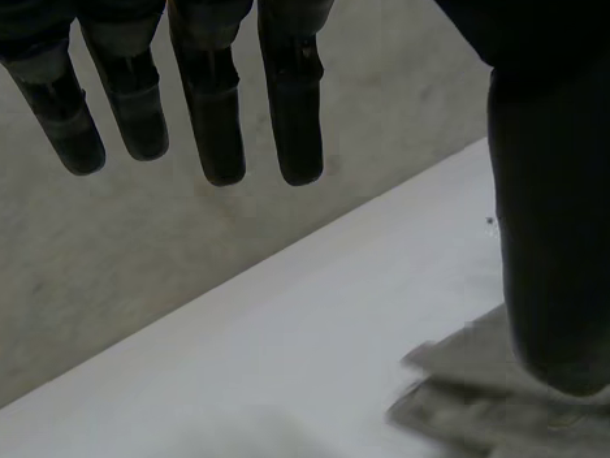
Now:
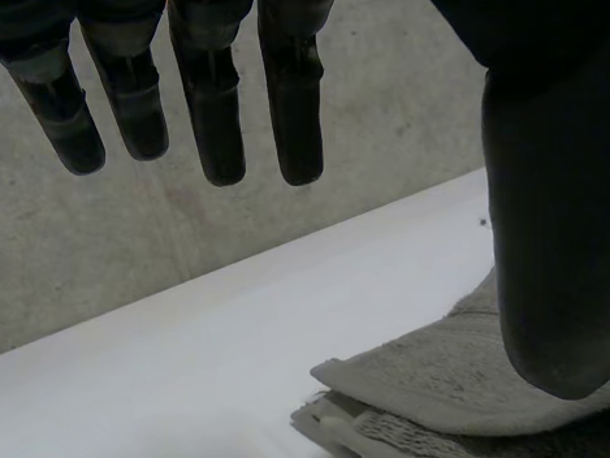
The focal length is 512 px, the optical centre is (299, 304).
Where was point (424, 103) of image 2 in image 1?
[447, 61]
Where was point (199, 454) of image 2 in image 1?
out of view
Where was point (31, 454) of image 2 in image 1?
out of view
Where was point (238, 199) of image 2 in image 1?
[270, 189]
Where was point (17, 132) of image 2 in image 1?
[40, 149]
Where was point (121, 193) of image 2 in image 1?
[151, 198]
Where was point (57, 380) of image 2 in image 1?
[121, 398]
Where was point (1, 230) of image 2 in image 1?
[39, 252]
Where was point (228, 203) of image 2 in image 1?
[260, 195]
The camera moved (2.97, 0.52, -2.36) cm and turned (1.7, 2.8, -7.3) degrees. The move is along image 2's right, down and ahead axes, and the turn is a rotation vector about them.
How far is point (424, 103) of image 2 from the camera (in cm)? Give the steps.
Same point in image 1: (447, 61)
Lens distortion: small
Corrected for the turn = (447, 61) rotated by (-1.7, -2.8, 7.3) degrees = (446, 101)
Shift in x = 446 − 424 = 22 px
Pixels from centre = 446 − 299 = 147 px
Depth = (focal length × move right − pixels from centre × move ahead) / shift = (512 × 2.97 − 147 × (-2.36)) / 22 = (1520.64 − (-346.92)) / 22 = 1867.56 / 22 = 84.9 cm
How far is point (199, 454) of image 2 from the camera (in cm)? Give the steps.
Same point in image 1: out of view, so can't triangulate
Depth by eye ≈ 27.5 cm
